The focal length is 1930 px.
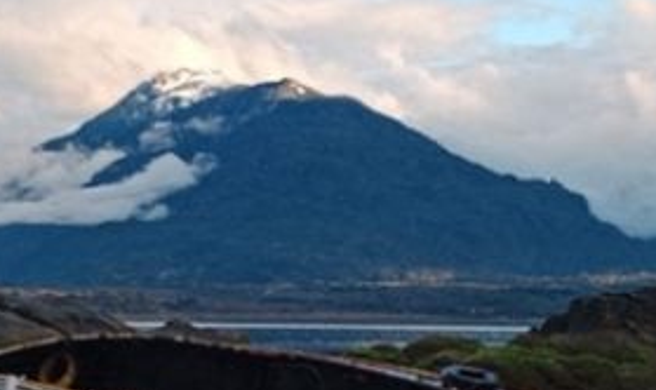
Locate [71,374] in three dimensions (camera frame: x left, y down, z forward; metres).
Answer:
(7.06, 4.95, 52.96)

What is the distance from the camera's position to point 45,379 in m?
52.7

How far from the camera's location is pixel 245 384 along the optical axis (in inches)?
2135

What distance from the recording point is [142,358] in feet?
176

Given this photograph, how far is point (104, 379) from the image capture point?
2105 inches

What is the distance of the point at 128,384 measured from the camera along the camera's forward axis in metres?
53.8

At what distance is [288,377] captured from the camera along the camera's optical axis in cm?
5436

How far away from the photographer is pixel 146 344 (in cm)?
5358

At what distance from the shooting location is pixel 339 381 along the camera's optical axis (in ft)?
178

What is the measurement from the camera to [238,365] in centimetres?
5407
